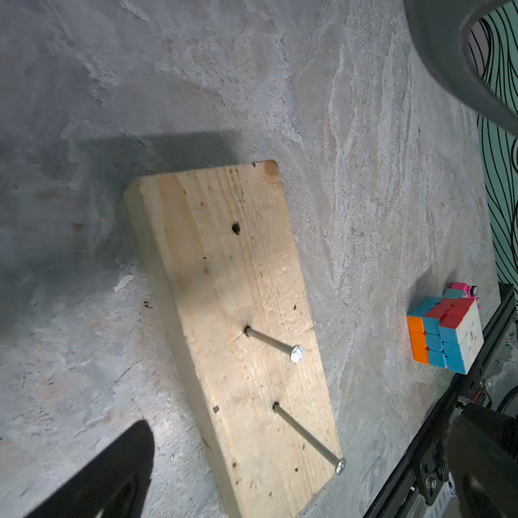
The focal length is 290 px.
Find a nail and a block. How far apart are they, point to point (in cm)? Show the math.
Nail: pixel (317, 445), depth ≈ 16.3 cm
Block: pixel (435, 357), depth ≈ 31.4 cm
Gap in the image plane ≈ 13.7 cm
Depth gap = 31.4 - 16.3 = 15.1 cm
Total distance = sqrt(gap in the image plane^2 + depth gap^2) = sqrt(13.7^2 + 15.1^2) = 20.4 cm
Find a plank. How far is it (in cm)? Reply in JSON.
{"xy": [225, 270], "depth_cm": 14.8}
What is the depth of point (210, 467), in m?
0.181
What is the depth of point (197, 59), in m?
0.177
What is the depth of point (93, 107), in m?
0.145
